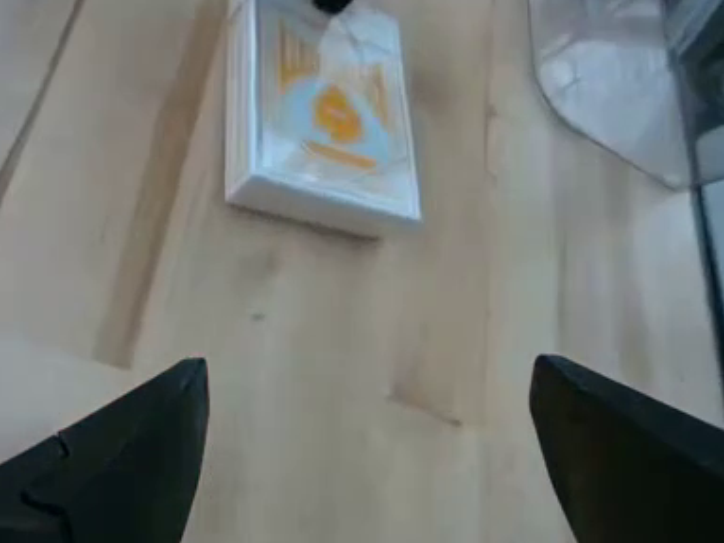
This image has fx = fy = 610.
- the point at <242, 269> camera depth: 19.0 cm
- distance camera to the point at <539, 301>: 27.6 cm
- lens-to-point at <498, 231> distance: 27.4 cm
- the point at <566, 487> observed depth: 9.8 cm
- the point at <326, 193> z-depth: 20.0 cm
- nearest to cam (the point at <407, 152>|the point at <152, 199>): The point at <152, 199>
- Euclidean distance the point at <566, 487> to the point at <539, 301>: 18.4 cm
